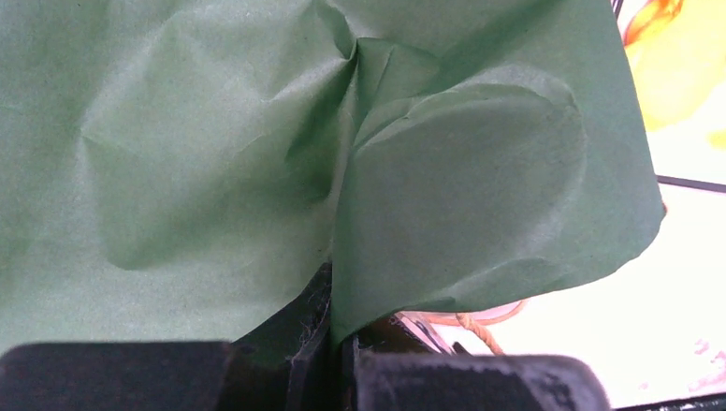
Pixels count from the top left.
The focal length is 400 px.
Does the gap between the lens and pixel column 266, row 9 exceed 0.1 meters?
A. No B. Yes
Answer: B
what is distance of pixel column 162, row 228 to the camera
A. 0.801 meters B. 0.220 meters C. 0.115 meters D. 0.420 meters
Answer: B
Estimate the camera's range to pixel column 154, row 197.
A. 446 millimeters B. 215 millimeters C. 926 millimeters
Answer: B
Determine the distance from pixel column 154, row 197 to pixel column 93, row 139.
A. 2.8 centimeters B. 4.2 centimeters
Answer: B
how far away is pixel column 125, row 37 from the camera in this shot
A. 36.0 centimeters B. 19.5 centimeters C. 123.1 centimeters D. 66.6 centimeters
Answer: B
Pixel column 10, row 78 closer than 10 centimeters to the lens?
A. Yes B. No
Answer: B
